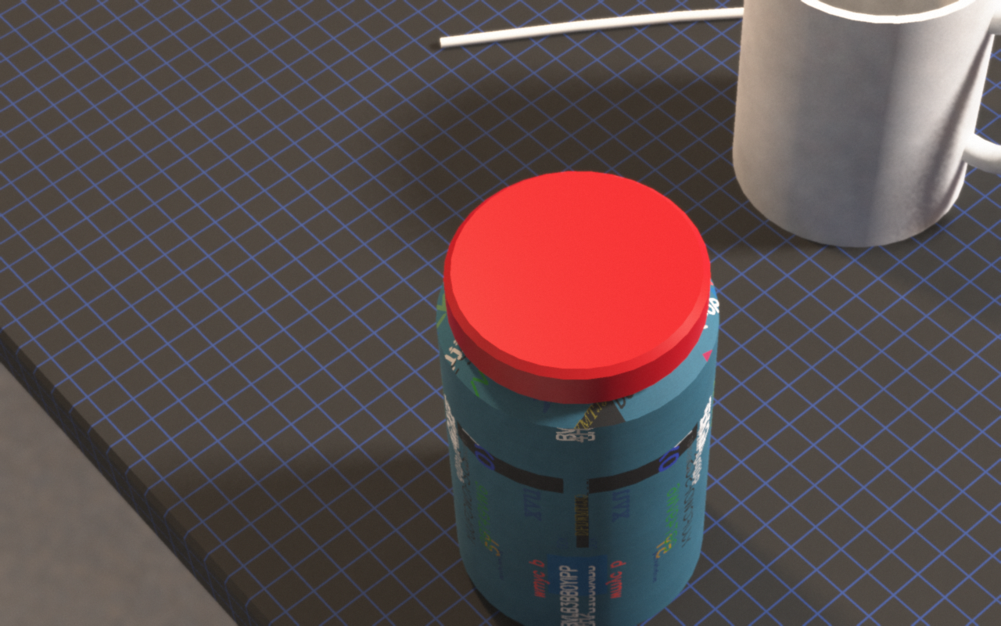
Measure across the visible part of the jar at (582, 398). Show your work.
Actual span ≈ 7.5 cm
Opposite edges: (443, 398), (712, 398)
Span in pixels = 712 − 443 = 269 px
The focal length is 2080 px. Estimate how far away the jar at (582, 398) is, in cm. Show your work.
Depth = focal length × actual span ÷ span in pixels = 2080 × 7.5 ÷ 269 = 58.0 cm
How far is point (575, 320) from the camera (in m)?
0.551
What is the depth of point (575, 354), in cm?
54.4
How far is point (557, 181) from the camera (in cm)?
58.1
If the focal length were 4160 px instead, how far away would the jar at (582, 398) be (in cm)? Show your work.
Depth = focal length × actual span ÷ span in pixels = 4160 × 7.5 ÷ 269 = 116.0 cm
